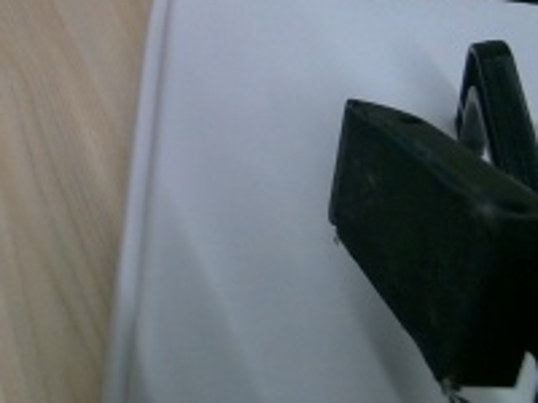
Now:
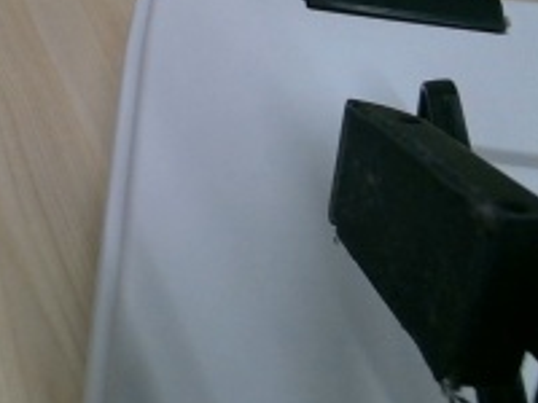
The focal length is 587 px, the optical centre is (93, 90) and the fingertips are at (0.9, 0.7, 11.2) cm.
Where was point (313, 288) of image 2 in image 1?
[326, 287]
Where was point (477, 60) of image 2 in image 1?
[525, 32]
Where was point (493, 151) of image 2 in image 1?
out of view
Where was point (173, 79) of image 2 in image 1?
[198, 52]
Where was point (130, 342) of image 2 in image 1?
[151, 336]
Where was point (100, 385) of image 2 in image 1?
[120, 385]
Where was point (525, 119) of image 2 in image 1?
out of view
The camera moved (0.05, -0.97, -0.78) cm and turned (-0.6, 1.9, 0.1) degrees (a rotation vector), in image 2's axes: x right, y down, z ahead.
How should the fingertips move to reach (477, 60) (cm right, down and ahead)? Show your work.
Match in image 1: (525, 32)
Lens distortion: small
Corrected for the turn = (525, 32) rotated by (0.6, -1.9, -0.1) degrees = (496, 26)
Parallax in y = 26 - 60 = -34 px
Pixels from centre = 26 - 90 = -64 px
Depth = (focal length × move down - pixels from centre × move ahead) / parallax = (587 × (-0.97) - (-64) × (-0.78)) / (-34) = (-569.39 - 49.92) / (-34) = -619.31 / (-34) = 18.2 cm
Right of the camera = (x - centre x) × depth / focal length = (477 - 93) × 18.2 / 587 = 11.9 cm
Down from the camera = (y - centre y) × depth / focal length = (60 - 90) × 18.2 / 587 = -0.9 cm
Offset = (right, down, depth) - fingertips = (11.9, -0.9, 18.2) - (0.9, 0.7, 11.2) = (11.0, -1.6, 7.0) cm
Between the fingers? no
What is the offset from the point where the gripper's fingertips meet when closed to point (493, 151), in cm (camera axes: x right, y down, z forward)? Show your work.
Match in image 1: out of view, so can't triangulate
Depth ≈ 17.3 cm
Right of the camera = (x - centre x) × depth / focal length = (493 - 93) × 17.3 / 587 = 11.8 cm
Down from the camera = (y - centre y) × depth / focal length = (151 - 90) × 17.3 / 587 = 1.8 cm
Offset = (right, down, depth) - fingertips = (11.8, 1.8, 17.3) - (0.9, 0.7, 11.2) = (10.9, 1.1, 6.1) cm
Between the fingers? no
